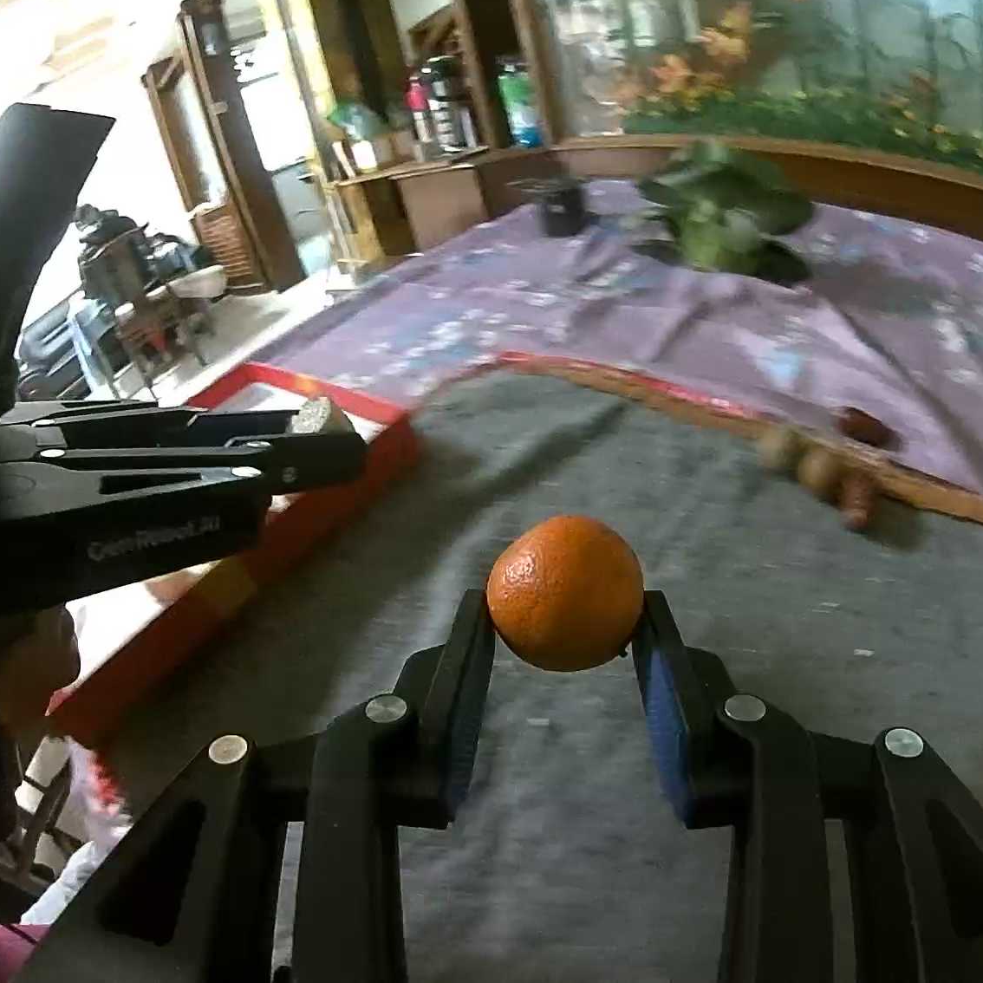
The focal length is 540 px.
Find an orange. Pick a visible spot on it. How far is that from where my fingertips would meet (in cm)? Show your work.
Where the fingertips would meet: pixel (558, 619), depth ≈ 12.9 cm
Orange: pixel (565, 593), depth ≈ 10.0 cm
Ahead = object depth - fingertip depth = 10.0 - 12.9 = -2.9 cm
Right of the fingertips ≈ 0.1 cm
Down from the fingertips ≈ -1.3 cm
Straight-line distance = √(ahead² + right² + down²) = √((-2.9)² + 0.1² + (-1.3)²) = 3.2 cm
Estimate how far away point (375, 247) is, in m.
2.105
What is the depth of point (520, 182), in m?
1.462
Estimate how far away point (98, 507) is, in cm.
7.3
